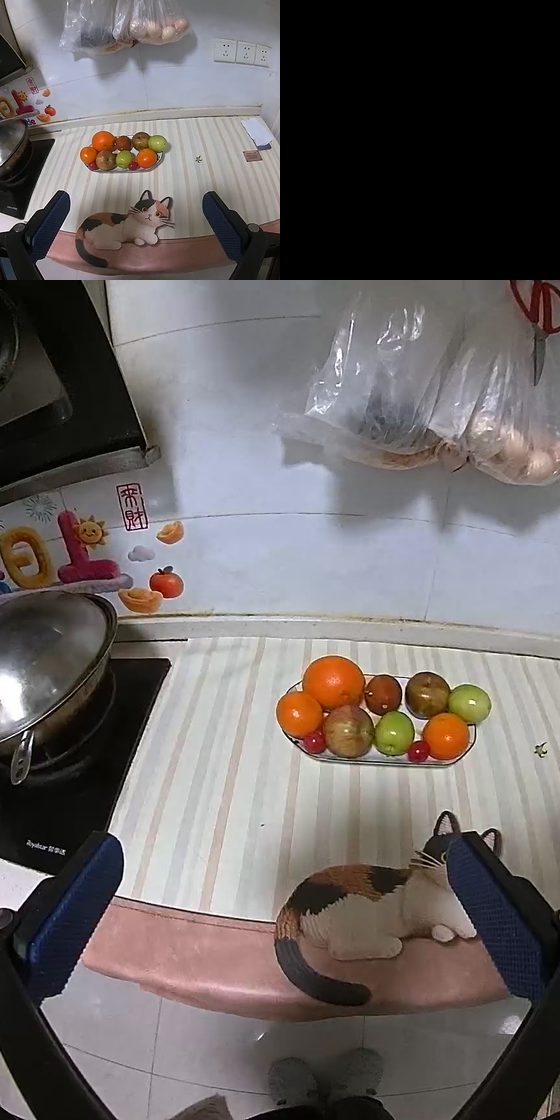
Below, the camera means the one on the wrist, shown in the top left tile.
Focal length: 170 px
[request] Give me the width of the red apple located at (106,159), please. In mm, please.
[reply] Around 64 millimeters across.
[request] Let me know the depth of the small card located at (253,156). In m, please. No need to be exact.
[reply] The small card located at (253,156) sits about 0.49 meters away.
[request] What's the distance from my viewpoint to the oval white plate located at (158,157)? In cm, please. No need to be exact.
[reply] I'd estimate 53 centimeters.
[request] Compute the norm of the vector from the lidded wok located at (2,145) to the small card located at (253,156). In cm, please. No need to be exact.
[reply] My estimate is 93 centimeters.
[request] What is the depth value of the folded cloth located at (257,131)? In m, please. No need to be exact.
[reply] It's 0.54 meters away.
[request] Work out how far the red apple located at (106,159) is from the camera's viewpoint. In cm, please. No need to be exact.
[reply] It's roughly 51 centimeters from the lens.
